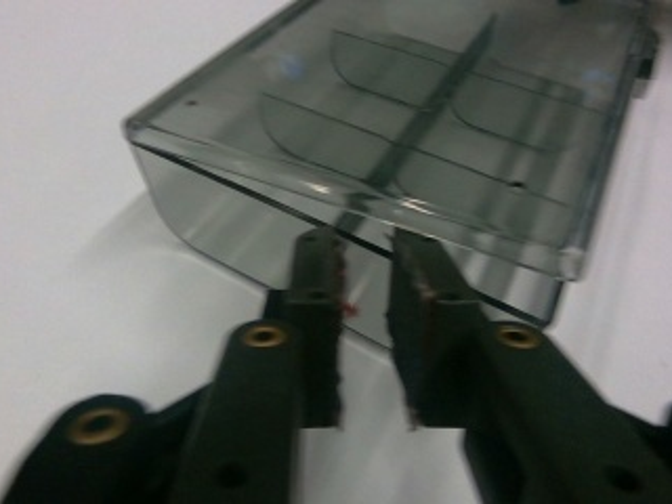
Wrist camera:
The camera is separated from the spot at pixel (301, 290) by 7.9 cm.
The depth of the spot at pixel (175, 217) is 14.9 cm.
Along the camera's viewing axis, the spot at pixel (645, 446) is 5.3 cm out.
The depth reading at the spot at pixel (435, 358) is 7.8 cm.
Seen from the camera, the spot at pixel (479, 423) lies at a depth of 7.2 cm.
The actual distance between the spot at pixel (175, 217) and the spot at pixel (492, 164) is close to 12.9 cm.
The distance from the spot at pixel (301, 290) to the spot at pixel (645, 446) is 5.2 cm.
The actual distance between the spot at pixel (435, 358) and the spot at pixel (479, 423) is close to 1.2 cm.
